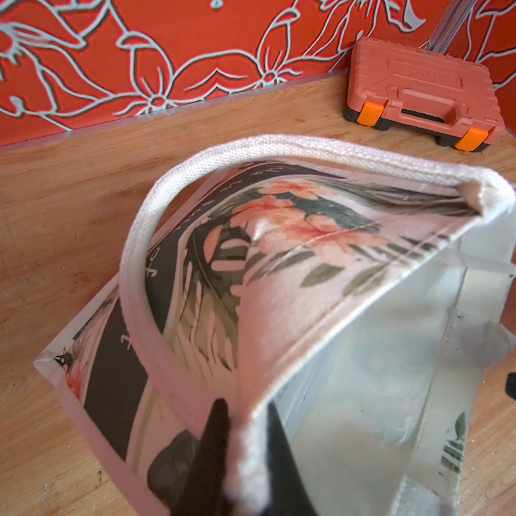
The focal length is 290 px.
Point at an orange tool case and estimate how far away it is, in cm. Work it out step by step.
Pixel: (419, 88)
Opposite edges: (349, 76), (500, 114)
Apparent span = sqrt((500 - 349)**2 + (114 - 76)**2) = 156 px
True span ~ 26.9 cm
Distance from the camera = focal length * true span / apparent span = 290 * 26.9 / 156 = 50.0 cm
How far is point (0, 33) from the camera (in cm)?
36.3
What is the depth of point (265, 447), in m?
0.072
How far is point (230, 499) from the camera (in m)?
0.062
